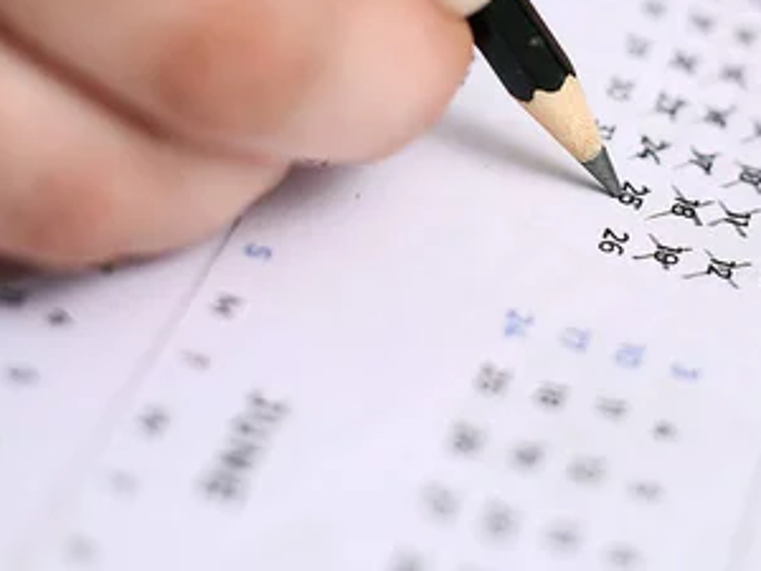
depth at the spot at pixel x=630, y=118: 28 cm
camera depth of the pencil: 26 cm
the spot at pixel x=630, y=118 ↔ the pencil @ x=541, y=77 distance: 3 cm
